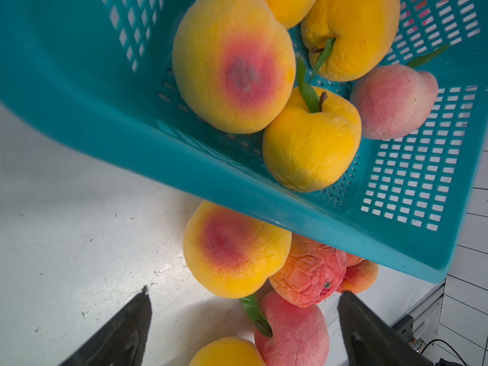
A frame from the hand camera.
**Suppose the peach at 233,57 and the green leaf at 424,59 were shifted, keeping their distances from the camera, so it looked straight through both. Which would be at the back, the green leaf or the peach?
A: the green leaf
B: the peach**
A

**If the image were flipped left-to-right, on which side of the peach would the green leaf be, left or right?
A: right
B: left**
B

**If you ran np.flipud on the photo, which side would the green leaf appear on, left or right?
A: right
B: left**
A

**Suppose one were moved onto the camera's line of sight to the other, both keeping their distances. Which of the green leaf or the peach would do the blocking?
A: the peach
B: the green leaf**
A

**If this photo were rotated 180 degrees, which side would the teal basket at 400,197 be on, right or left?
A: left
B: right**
A

